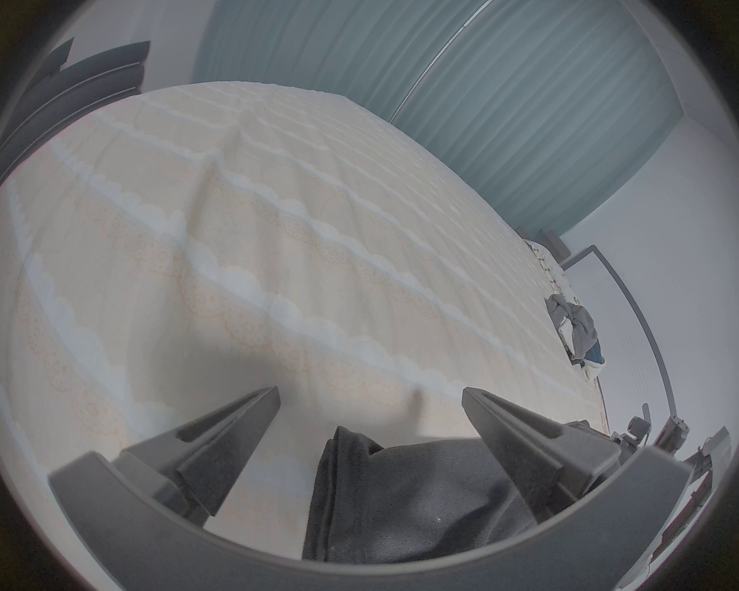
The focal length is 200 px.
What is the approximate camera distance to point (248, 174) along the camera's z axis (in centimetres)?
13.7

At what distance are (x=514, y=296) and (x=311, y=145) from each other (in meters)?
0.425

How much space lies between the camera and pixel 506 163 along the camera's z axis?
1078 mm

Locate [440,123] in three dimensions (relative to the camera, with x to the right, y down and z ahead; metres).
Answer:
(0.459, -1.104, 0.982)

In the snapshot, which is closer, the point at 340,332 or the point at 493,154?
the point at 340,332

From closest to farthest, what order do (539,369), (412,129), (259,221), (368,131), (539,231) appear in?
(259,221)
(539,369)
(368,131)
(412,129)
(539,231)

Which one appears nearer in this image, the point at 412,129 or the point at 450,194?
the point at 450,194

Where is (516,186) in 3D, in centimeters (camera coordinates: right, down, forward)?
(113.2, -83.8, 118.6)

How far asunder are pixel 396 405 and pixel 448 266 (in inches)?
7.00

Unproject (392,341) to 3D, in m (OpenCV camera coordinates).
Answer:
(0.016, 0.030, 0.130)

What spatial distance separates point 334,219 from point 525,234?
1.921m

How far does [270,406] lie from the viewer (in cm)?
7.2

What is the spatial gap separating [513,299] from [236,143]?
0.471 meters

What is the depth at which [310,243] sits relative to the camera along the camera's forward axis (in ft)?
0.443

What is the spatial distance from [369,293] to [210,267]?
3.95 inches

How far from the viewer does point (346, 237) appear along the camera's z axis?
6.23 inches

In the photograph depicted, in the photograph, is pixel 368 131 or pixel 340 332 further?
pixel 368 131

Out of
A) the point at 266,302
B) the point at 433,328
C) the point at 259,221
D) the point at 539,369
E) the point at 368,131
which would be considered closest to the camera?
the point at 266,302

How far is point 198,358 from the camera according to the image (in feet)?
0.224

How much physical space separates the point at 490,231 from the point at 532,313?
0.267m

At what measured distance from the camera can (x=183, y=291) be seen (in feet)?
0.246

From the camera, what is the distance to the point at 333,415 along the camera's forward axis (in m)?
0.087

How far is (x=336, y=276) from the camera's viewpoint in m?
0.132
